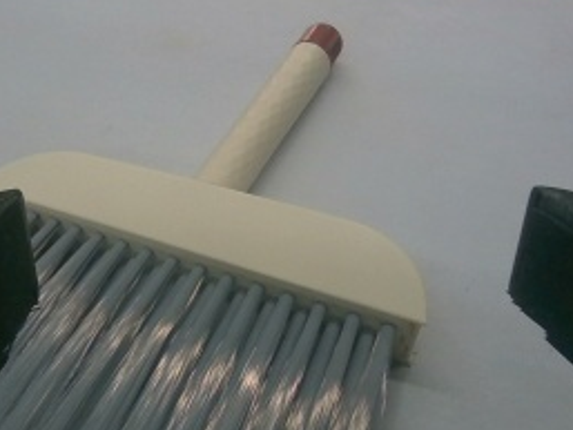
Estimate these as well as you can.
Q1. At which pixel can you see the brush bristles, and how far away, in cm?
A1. (190, 375), 14 centimeters

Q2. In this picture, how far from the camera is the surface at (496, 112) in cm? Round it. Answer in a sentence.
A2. The camera is separated from the surface at (496, 112) by 24 centimeters.

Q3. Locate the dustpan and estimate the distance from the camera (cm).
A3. I don't see the dustpan anywhere in the frame.

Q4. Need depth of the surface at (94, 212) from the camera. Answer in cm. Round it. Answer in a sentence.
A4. From the viewpoint of this photo, the surface at (94, 212) is 16 centimeters away.

